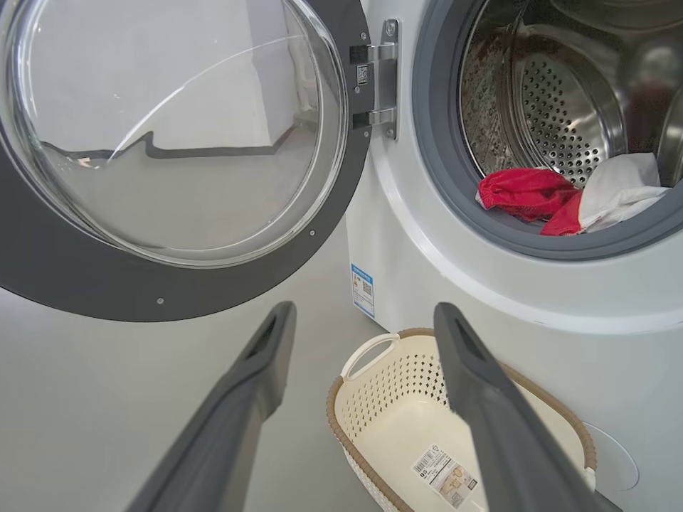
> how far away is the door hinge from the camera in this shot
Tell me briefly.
Somewhere near 0.457 m.
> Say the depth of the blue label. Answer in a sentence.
It's roughly 0.703 m from the lens.
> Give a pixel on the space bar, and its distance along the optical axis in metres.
I don't see any space bar in this image.
